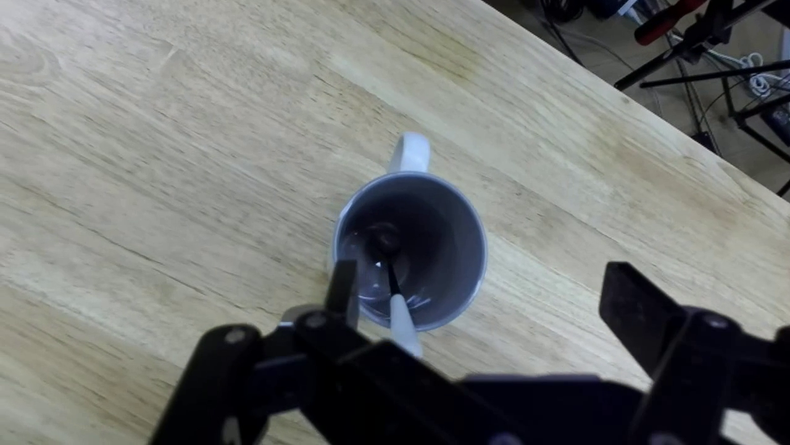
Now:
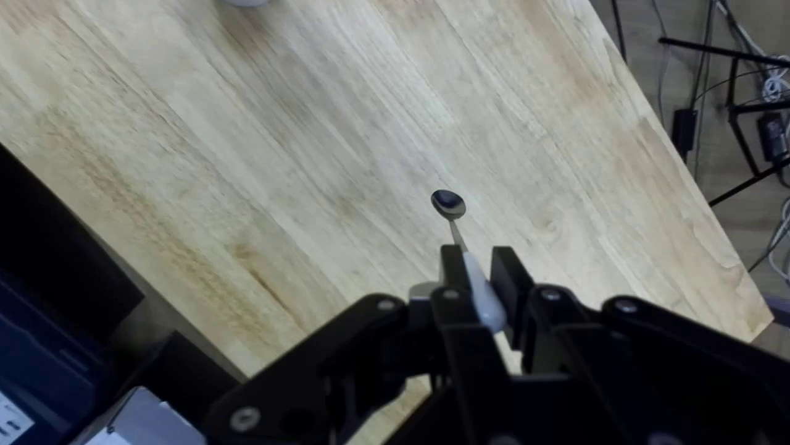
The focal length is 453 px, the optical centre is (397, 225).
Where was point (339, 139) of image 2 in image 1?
hidden
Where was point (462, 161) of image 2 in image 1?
hidden
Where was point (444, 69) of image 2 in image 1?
[594, 267]
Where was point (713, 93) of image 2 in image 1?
[711, 110]
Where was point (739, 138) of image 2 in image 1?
[756, 137]
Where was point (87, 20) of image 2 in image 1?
hidden
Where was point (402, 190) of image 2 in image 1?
hidden
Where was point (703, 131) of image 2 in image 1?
[721, 146]
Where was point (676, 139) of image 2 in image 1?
hidden
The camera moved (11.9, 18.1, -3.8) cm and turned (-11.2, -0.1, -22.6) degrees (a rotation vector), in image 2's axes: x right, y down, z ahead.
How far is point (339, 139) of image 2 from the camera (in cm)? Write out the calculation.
Same point in image 1: hidden, so can't triangulate
Depth by eye ≈ 43.9 cm
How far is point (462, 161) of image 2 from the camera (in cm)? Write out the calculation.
Same point in image 1: hidden, so can't triangulate
Depth by eye ≈ 47.1 cm
